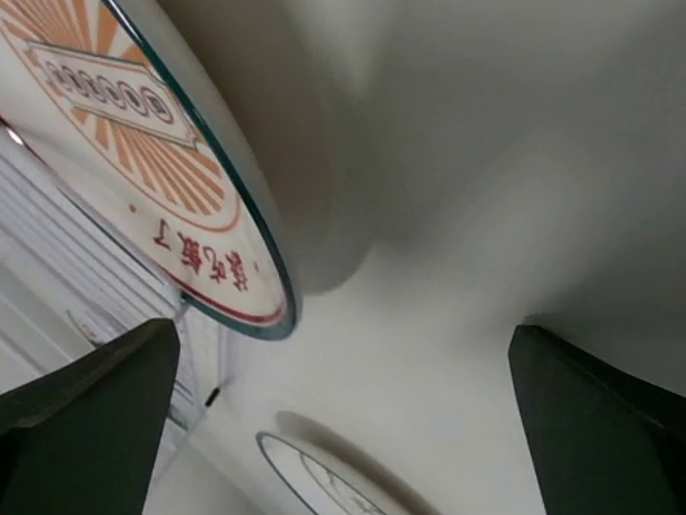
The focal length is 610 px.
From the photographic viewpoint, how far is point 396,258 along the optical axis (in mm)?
171

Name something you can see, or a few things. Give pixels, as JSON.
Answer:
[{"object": "grey glass plate", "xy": [372, 506]}]

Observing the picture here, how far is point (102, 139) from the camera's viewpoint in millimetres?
232

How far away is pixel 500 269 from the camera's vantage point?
14.3 cm

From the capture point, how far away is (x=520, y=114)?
10.9 cm

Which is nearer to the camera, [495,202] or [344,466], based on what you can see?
[495,202]

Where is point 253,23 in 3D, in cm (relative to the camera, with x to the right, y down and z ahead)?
(-2.1, -5.5, 14.3)

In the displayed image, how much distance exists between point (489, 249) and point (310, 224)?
0.222 feet

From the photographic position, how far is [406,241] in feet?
0.531

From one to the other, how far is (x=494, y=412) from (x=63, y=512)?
0.450 ft

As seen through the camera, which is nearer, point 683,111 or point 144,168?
point 683,111

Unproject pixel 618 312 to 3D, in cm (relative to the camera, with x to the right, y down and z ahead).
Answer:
(5.8, 1.2, 12.7)

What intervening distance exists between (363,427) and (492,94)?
21.7cm

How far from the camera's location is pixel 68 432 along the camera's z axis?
9.3cm

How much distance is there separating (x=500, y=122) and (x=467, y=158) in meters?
0.013

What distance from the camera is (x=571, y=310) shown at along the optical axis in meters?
0.137

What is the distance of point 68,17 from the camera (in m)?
0.176

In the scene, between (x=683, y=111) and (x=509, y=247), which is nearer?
(x=683, y=111)
